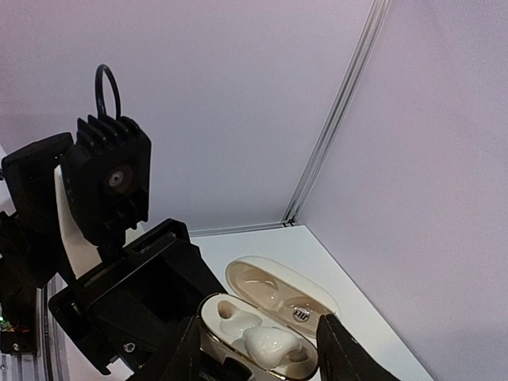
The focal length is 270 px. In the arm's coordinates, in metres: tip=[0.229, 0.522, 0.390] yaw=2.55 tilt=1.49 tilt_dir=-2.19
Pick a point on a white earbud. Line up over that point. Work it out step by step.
White earbud: pixel (268, 344)
Going straight down, the gripper lands at: (258, 329)
Offset right in the picture: about 0.002 m
Offset up in the picture: about -0.010 m
Picture right, in the arm's axes = (cos(yaw), sin(yaw)) = (cos(2.55), sin(2.55)) = (-0.830, 0.558)
Picture up, in the arm's axes = (-sin(yaw), cos(yaw)) = (-0.558, -0.830)
Move = offset right * picture right + offset up * picture up = 0.002 * (-0.830, 0.558) + (-0.010) * (-0.558, -0.830) = (0.004, 0.009) m
Goal = tip + move = (0.229, 0.522) + (0.004, 0.009) = (0.233, 0.531) m
Length of the move = sqrt(0.004^2 + 0.009^2) = 0.010 m
Lined up to begin with (within 0.02 m)? 0.010 < 0.02, so yes
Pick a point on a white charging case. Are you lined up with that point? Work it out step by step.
White charging case: pixel (279, 298)
Going straight down, the gripper lands at: (258, 329)
Offset right in the picture: about 0.009 m
Offset up in the picture: about 0.016 m
Picture right, in the arm's axes = (cos(yaw), sin(yaw)) = (cos(2.55), sin(2.55)) = (-0.830, 0.558)
Picture up, in the arm's axes = (-sin(yaw), cos(yaw)) = (-0.558, -0.830)
Move = offset right * picture right + offset up * picture up = 0.009 * (-0.830, 0.558) + 0.016 * (-0.558, -0.830) = (-0.016, -0.008) m
Goal = tip + move = (0.229, 0.522) + (-0.016, -0.008) = (0.213, 0.514) m
Length of the move = sqrt((-0.016)^2 + (-0.008)^2) = 0.018 m
Lined up (within 0.02 m)? 0.018 < 0.02, so yes
